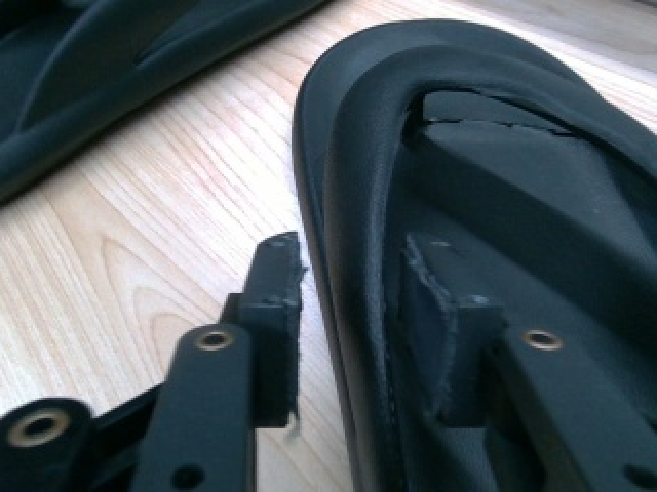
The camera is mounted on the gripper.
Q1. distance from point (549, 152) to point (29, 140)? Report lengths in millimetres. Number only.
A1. 207

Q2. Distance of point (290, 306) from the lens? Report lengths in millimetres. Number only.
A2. 74

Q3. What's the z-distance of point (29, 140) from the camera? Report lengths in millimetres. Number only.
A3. 186

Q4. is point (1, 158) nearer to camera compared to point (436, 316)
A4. no

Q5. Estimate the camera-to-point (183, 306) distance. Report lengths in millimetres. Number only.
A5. 162

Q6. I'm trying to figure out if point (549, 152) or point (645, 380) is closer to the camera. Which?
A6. point (645, 380)

